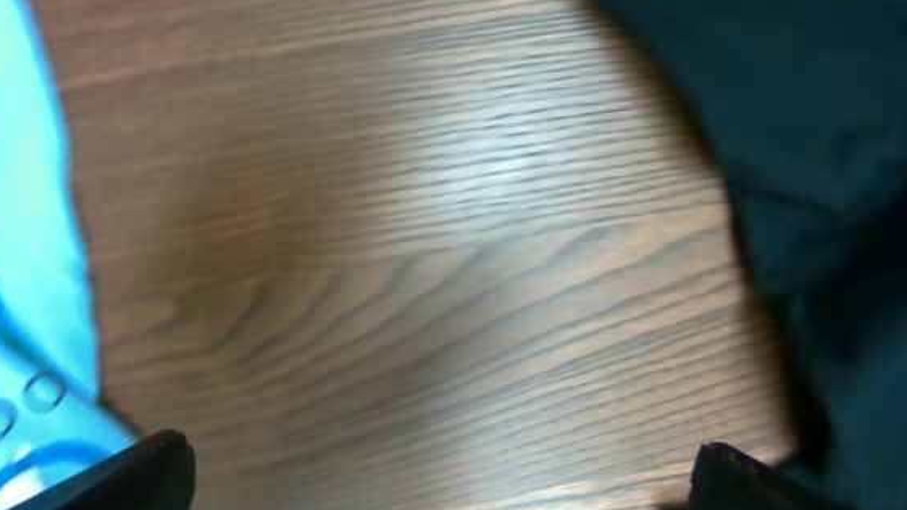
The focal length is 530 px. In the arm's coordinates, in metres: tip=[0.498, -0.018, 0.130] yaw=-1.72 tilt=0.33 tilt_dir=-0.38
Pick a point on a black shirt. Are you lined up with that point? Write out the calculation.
Black shirt: at (848, 194)
Spot straight below the gripper: (419, 310)
Gap right in the image ~ 0.193 m
Gap up in the image ~ 0.052 m
Image right, in the arm's axes = (cos(yaw), sin(yaw)) = (cos(-1.72), sin(-1.72)) = (-0.149, -0.989)
Image up, in the arm's axes = (-sin(yaw), cos(yaw)) = (0.989, -0.149)
Move = gap right * image right + gap up * image up = 0.193 * (-0.149, -0.989) + 0.052 * (0.989, -0.149) = (0.023, -0.199) m
New position = tip + move = (0.498, -0.018) + (0.023, -0.199) = (0.521, -0.217) m
Length of the move = sqrt(0.023**2 + (-0.199)**2) = 0.200 m
Lined up (within 0.02 m)? 0.200 >= 0.02, so no
